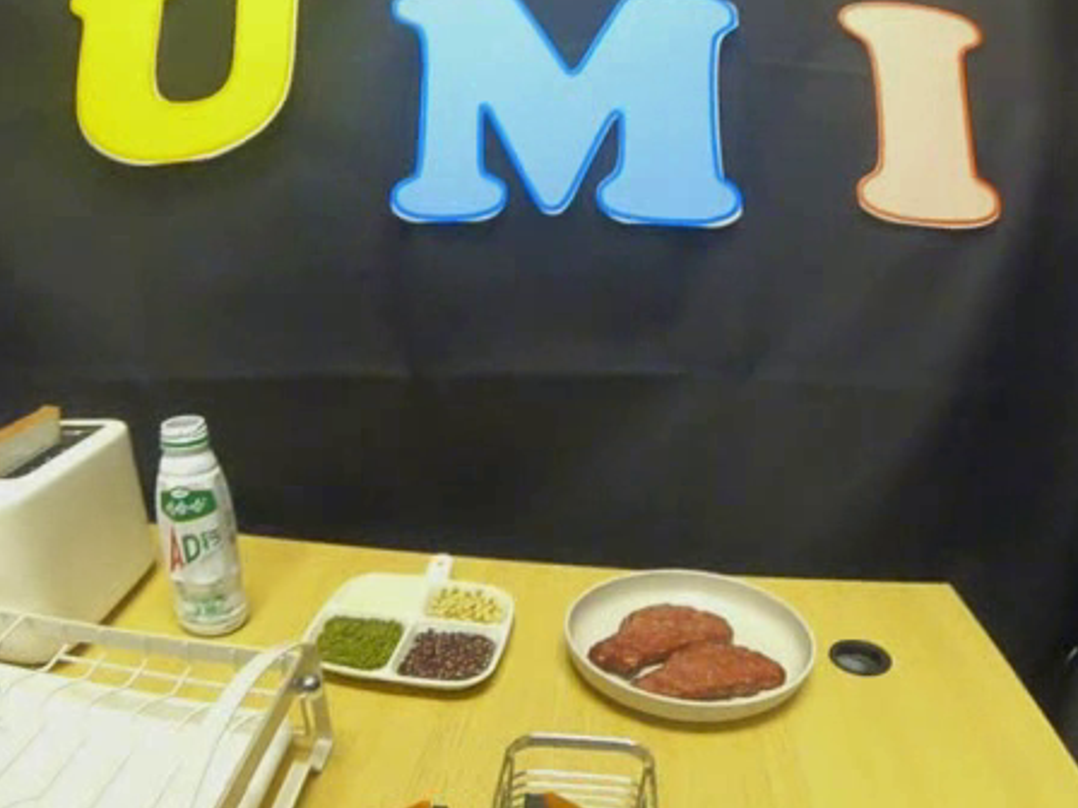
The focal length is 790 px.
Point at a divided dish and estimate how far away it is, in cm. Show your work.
Location: (381, 592)
Edge pixels: (318, 613), (512, 632)
Size in pixels = √((512 − 318)² + (632 − 613)²) = 195 px
Actual size ≈ 16.3 cm
Distance from the camera = focal length × actual size ÷ size in pixels = 790 × 16.3 ÷ 195 = 66.0 cm
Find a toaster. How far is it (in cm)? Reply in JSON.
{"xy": [39, 527], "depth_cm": 52.9}
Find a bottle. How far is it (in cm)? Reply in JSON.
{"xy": [196, 527], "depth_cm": 58.2}
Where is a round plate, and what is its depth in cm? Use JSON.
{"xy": [790, 624], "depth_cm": 61.6}
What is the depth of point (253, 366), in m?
0.800
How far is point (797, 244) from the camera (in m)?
0.715
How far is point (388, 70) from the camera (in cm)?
67.4
